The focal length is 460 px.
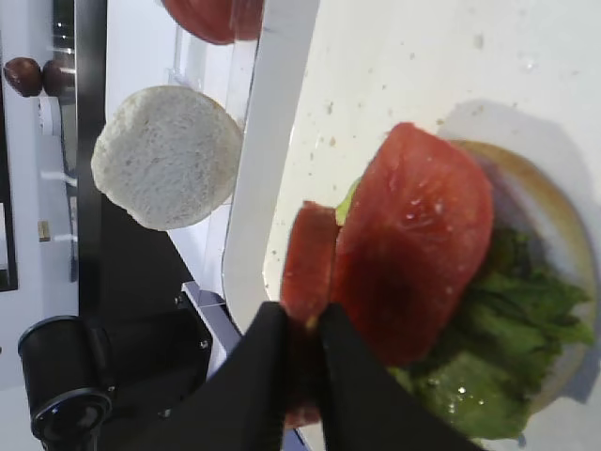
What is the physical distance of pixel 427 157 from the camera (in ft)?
0.440

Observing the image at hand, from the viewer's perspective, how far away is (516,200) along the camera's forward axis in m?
0.124

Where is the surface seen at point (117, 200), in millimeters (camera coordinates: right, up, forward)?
(-106, 6, 264)

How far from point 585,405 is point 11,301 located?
6.067 ft

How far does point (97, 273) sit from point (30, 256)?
87.0 centimetres

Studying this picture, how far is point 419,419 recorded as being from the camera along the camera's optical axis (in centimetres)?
6.9

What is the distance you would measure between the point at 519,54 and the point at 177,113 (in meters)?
0.179

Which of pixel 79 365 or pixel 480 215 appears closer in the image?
pixel 480 215

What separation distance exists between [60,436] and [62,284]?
1384mm

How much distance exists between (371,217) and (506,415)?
0.222ft

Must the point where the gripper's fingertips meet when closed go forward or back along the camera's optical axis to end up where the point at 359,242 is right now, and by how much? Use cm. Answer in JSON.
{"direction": "forward", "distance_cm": 3.7}

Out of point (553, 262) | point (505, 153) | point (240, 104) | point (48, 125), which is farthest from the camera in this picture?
point (48, 125)

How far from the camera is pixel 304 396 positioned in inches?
4.13

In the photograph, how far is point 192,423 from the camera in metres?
0.068

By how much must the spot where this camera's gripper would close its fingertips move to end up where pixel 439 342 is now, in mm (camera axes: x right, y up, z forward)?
(40, -5, 15)

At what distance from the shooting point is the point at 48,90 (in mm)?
1007

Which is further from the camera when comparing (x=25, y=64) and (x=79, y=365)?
(x=25, y=64)

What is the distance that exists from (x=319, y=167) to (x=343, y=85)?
42 mm

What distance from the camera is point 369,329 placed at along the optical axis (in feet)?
0.491

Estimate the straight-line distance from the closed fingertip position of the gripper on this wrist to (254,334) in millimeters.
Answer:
25

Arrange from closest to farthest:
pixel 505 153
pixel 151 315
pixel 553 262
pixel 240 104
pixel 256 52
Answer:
pixel 553 262, pixel 505 153, pixel 256 52, pixel 240 104, pixel 151 315

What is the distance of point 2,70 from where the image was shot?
4.072 feet

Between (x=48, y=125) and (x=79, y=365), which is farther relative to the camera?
(x=48, y=125)

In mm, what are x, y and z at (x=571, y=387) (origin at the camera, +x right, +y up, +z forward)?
(78, -51, 134)

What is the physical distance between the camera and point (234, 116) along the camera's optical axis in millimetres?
301

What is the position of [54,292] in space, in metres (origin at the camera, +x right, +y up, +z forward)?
(-0.873, -0.287, 1.628)

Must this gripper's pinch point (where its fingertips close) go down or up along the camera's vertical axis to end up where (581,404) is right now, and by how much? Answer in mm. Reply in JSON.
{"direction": "down", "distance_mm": 22}
